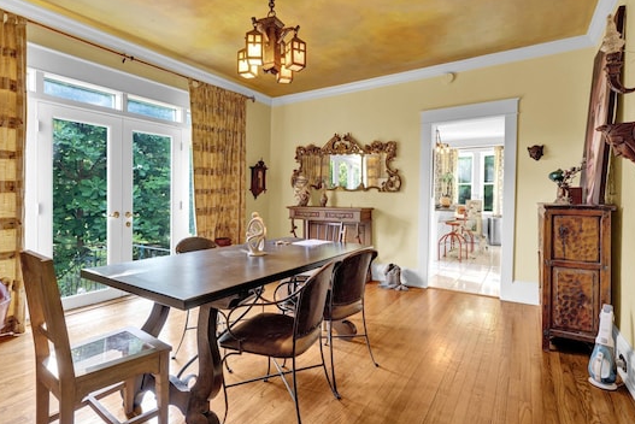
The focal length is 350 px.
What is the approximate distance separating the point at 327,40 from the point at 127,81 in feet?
7.28

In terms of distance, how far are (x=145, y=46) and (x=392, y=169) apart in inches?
130

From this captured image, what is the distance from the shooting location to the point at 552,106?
12.1 feet

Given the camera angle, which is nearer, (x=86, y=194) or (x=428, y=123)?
(x=86, y=194)

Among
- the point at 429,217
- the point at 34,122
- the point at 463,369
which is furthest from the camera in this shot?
the point at 429,217

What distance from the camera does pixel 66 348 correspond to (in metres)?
1.36

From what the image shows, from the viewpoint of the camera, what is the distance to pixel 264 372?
2.39m

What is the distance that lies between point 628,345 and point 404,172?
286 cm

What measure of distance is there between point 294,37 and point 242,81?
297 centimetres

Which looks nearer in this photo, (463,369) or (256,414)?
(256,414)

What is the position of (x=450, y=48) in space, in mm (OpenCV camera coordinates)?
(1448, -1793, 3762)

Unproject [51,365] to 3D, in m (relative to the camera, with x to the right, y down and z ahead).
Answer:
(-1.14, 0.65, 1.50)

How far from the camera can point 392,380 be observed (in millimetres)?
2305

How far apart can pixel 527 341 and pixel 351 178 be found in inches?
115

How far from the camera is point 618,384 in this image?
2.25 metres

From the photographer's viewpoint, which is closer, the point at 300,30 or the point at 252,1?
the point at 252,1

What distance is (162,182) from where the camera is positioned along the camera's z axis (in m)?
4.24

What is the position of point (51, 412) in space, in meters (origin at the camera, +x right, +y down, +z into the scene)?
(-1.41, 1.06, 1.88)

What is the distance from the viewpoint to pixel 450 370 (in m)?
2.45

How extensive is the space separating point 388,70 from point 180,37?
2.52 meters

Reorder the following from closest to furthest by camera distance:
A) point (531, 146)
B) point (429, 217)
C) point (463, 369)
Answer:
point (463, 369), point (531, 146), point (429, 217)

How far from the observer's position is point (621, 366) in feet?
7.61

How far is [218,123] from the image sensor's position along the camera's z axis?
4.63 metres
